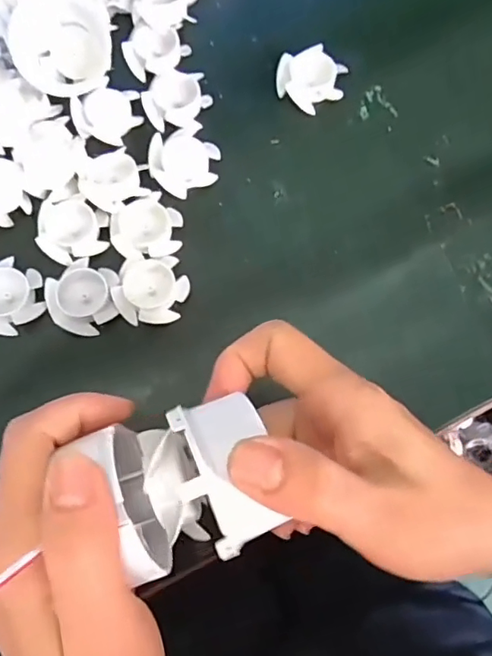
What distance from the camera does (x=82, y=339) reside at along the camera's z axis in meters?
0.29

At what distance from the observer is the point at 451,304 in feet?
1.00

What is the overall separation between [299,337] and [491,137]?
0.705ft

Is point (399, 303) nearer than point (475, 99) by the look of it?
Yes

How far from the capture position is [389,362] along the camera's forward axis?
29.8 cm

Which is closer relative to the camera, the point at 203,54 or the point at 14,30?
the point at 14,30

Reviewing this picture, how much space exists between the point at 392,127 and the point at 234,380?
21.5 centimetres

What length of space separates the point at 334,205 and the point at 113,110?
146 millimetres

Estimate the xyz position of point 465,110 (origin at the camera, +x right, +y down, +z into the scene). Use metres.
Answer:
(0.136, -0.135, 0.340)

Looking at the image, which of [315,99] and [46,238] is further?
[315,99]

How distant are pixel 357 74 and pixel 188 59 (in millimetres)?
109

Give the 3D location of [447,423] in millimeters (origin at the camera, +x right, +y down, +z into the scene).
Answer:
(106, 50, 286)

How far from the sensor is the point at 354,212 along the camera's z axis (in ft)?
1.04

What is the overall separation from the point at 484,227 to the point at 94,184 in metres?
0.22

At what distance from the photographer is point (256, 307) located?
11.77 inches

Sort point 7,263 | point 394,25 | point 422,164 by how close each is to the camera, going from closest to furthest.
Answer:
1. point 7,263
2. point 422,164
3. point 394,25

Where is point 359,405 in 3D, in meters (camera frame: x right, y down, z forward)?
(0.040, 0.027, 0.188)

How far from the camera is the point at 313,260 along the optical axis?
30.8 centimetres

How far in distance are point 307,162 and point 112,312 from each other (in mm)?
148

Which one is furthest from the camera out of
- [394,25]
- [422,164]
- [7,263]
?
[394,25]

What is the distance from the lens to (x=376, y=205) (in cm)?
31.9

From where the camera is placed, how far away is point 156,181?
31.2 cm

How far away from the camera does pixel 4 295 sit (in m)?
0.29
